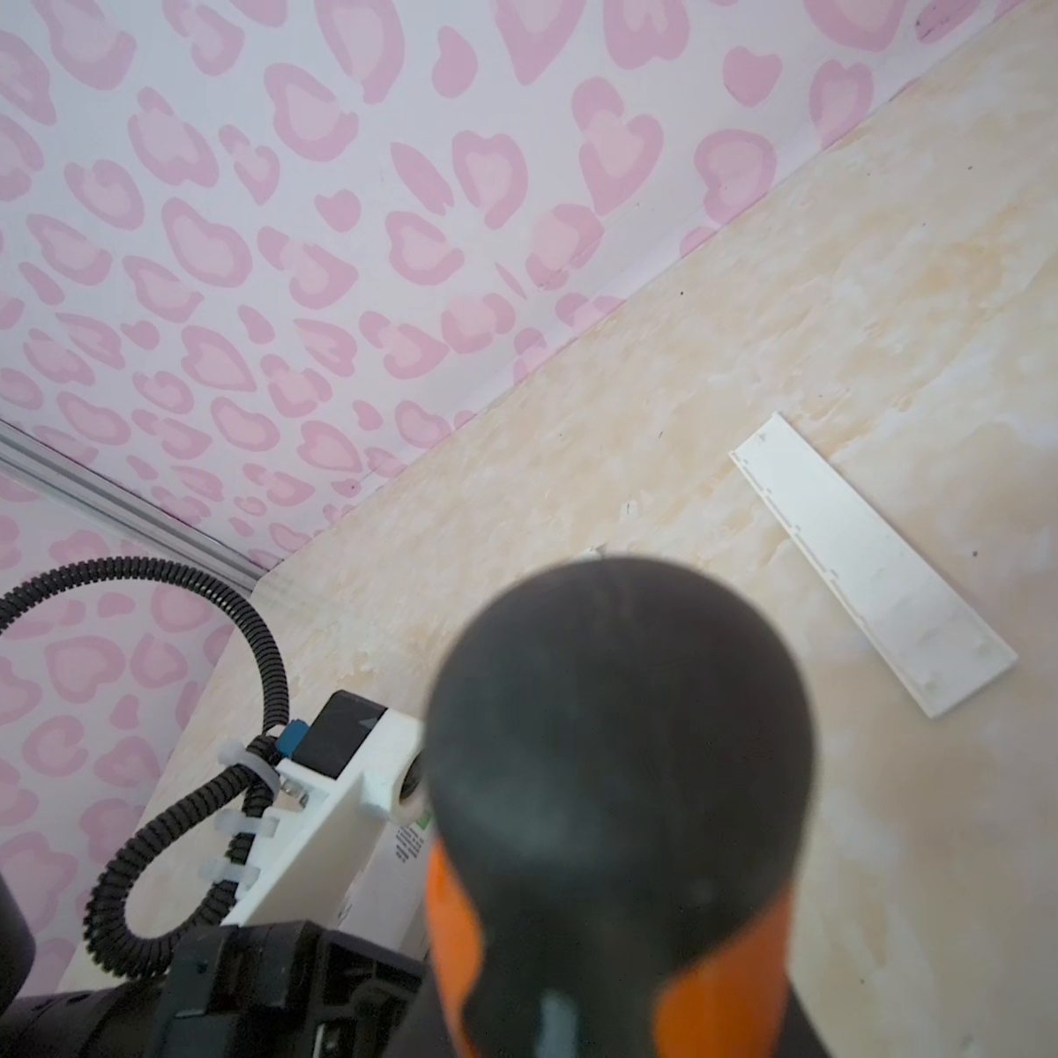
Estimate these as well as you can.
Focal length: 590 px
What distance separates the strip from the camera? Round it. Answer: Somewhere near 21 cm.
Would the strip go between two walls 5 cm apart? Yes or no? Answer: yes
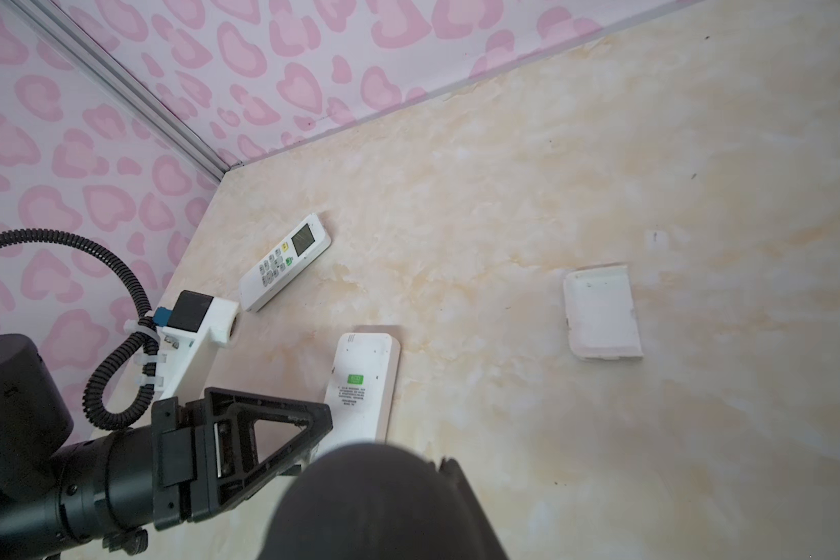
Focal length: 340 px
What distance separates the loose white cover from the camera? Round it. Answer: Somewhere near 22 cm.
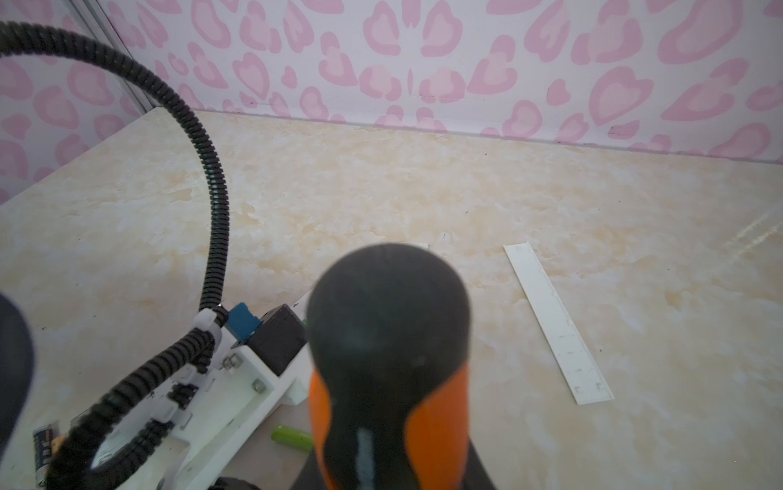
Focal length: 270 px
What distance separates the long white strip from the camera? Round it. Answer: Somewhere near 25 cm.
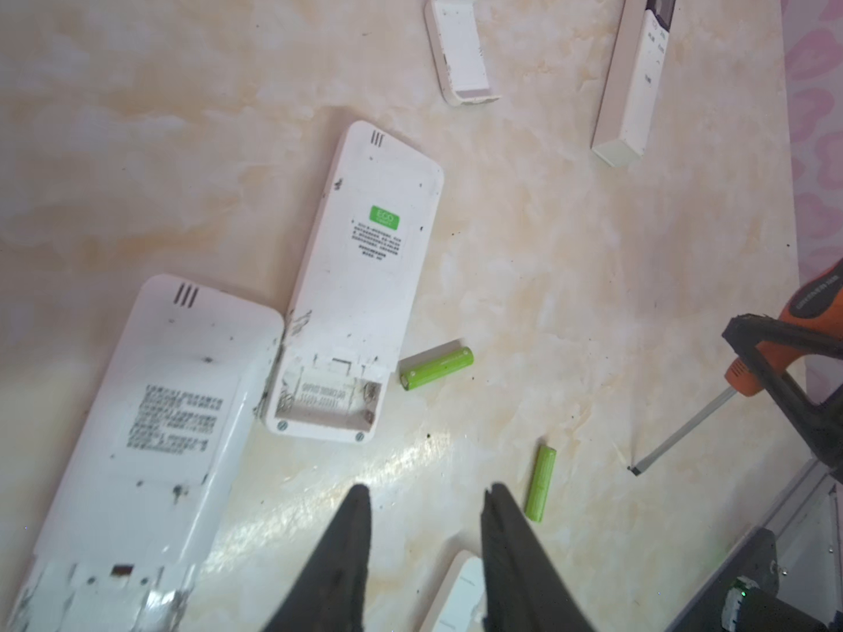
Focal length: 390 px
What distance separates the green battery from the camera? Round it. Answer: Somewhere near 25 cm.
